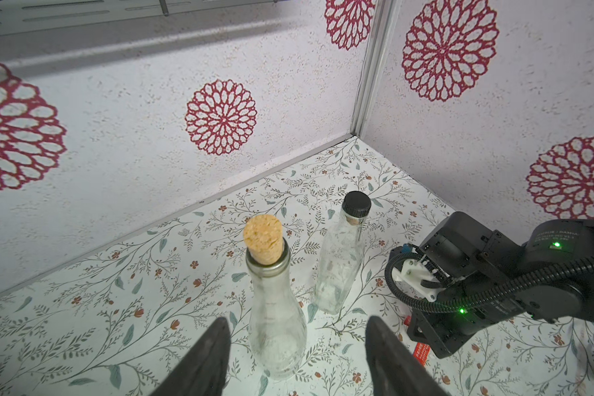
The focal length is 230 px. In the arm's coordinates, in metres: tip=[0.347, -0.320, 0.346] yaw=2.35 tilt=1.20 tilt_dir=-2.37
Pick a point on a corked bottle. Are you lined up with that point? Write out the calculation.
Corked bottle: pixel (276, 314)
Going straight down, the gripper lands at: (295, 391)
Offset right in the image ≈ -0.017 m
Offset up in the image ≈ 0.031 m
Image right, in the arm's axes = (cos(yaw), sin(yaw)) = (cos(2.35), sin(2.35)) = (-0.703, 0.711)
Image up, in the arm's axes = (-sin(yaw), cos(yaw)) = (-0.711, -0.703)
Move = offset right × image right + offset up × image up = -0.017 × (-0.703, 0.711) + 0.031 × (-0.711, -0.703) = (-0.010, -0.034) m
Goal = tip + move = (0.347, -0.320) + (-0.010, -0.034) = (0.337, -0.354) m
Distance to move = √((-0.010)² + (-0.034)²) = 0.035 m
Lined up (within 0.02 m)? 0.035 ≥ 0.02, so no
